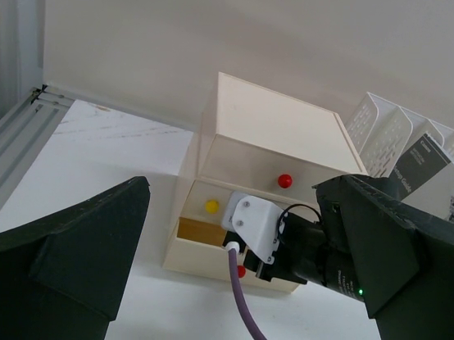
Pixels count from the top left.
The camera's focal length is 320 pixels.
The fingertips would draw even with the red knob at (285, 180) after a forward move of 0.15 metres.
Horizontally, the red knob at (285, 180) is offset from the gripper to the right.
